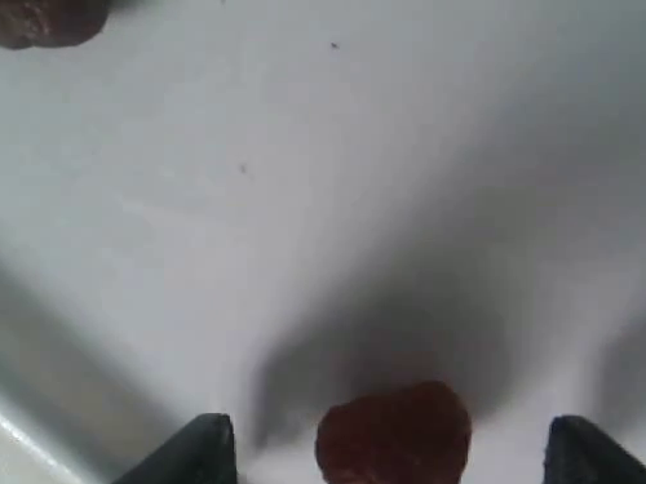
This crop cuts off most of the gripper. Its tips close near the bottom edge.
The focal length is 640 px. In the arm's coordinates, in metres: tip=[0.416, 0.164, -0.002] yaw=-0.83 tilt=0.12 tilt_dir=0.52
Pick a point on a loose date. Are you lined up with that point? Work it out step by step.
Loose date: pixel (394, 445)
Where the gripper would land: (398, 463)
Gap right in the picture ≈ -0.001 m
Gap up in the picture ≈ 0.008 m
Picture right, in the arm's axes = (cos(yaw), sin(yaw)) = (cos(-0.83), sin(-0.83)) = (0.675, -0.738)
Picture up, in the arm's axes = (-sin(yaw), cos(yaw)) = (0.738, 0.675)
Move = gap right × picture right + gap up × picture up = -0.001 × (0.675, -0.738) + 0.008 × (0.738, 0.675) = (0.005, 0.006) m
New position = tip + move = (0.416, 0.164) + (0.005, 0.006) = (0.421, 0.170) m
Distance to move = √(0.005² + 0.006²) = 0.008 m
Lined up (within 0.02 m)? 0.008 < 0.02, so yes
